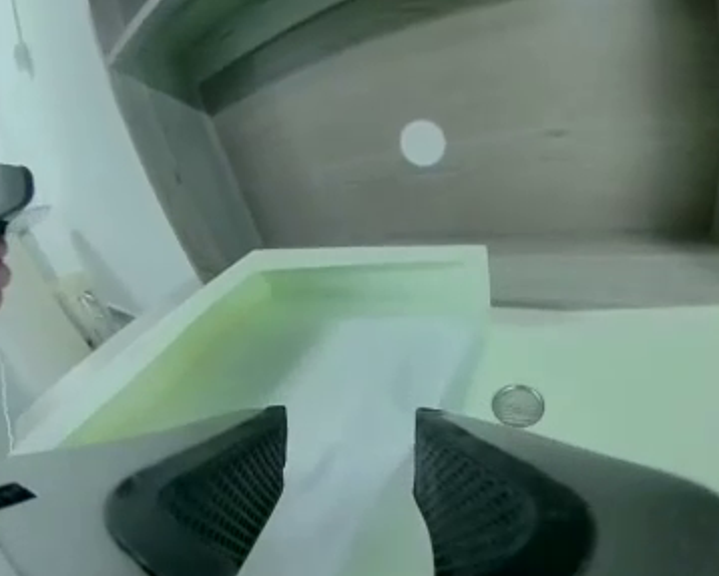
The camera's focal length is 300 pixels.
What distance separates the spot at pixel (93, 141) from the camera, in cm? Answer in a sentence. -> Its depth is about 64.9 cm.
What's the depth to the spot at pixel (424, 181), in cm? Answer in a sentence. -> I'd estimate 32.8 cm.
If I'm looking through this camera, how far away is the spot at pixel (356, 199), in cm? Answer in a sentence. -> That's 38.2 cm.
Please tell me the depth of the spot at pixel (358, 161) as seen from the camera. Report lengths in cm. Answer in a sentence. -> The spot at pixel (358, 161) sits about 34.7 cm away.
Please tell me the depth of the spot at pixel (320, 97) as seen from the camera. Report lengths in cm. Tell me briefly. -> Close to 31.4 cm.
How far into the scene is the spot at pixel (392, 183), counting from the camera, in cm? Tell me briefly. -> Maybe 34.7 cm.
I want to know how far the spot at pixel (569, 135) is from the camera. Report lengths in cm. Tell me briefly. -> Close to 23.3 cm.
